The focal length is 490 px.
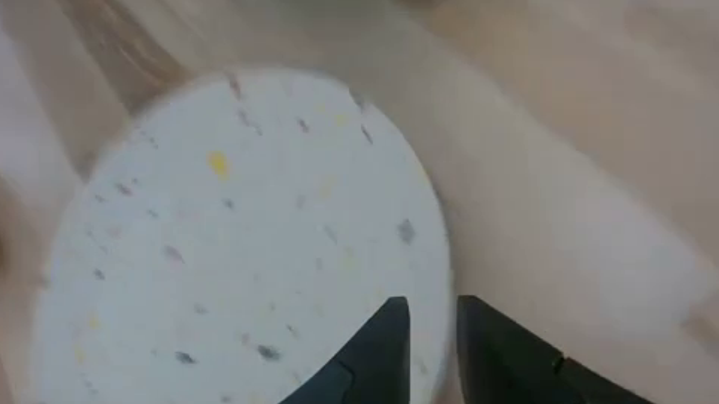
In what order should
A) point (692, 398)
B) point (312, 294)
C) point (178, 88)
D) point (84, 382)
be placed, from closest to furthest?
point (692, 398), point (312, 294), point (84, 382), point (178, 88)

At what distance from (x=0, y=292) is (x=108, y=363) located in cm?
9.7

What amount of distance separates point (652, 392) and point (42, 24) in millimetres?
389

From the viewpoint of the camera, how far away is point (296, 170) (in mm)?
208

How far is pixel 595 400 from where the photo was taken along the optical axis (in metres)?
0.06

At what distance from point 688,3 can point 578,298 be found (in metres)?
0.11

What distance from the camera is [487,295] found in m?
0.16

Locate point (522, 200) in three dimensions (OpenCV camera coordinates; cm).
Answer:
(5.8, 0.0, 16.9)

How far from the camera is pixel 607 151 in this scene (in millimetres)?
163

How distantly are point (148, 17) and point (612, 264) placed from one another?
273 mm

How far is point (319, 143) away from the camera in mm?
206

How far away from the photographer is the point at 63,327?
231mm

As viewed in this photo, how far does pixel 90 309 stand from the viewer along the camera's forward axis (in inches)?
9.09

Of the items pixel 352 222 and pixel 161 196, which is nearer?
pixel 352 222

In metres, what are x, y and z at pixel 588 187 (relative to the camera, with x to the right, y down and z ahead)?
(0.078, -0.005, 0.162)

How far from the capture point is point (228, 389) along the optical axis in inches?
7.43

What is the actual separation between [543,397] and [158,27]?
0.28 m

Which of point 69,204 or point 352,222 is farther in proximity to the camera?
point 69,204

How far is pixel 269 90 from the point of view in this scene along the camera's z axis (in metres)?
0.23

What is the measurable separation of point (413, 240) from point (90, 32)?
0.25 metres

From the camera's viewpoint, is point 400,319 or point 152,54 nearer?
point 400,319

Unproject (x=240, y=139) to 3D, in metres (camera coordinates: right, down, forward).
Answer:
(-0.053, -0.028, 0.225)

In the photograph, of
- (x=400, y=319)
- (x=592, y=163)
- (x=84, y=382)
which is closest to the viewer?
(x=400, y=319)
